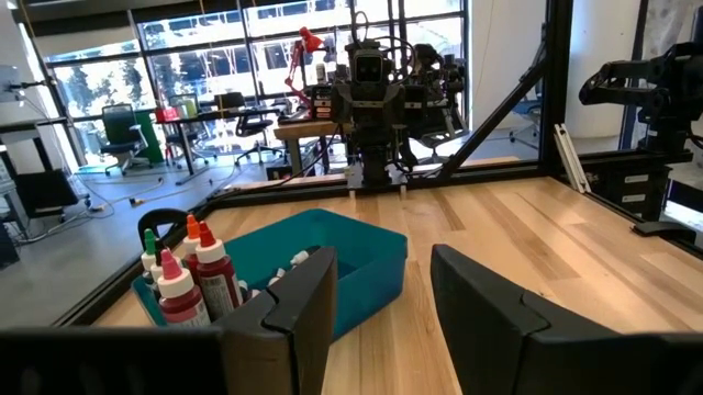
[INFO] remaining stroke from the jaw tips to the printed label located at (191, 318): 6 inches.
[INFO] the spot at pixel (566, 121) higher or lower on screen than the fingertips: Higher.
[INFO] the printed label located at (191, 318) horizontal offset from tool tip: 6 inches left.
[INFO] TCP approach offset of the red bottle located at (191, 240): 10 inches.
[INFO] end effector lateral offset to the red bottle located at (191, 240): 7 inches left.
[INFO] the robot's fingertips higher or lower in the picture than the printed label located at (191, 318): Higher.
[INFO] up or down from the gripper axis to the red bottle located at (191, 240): Down.
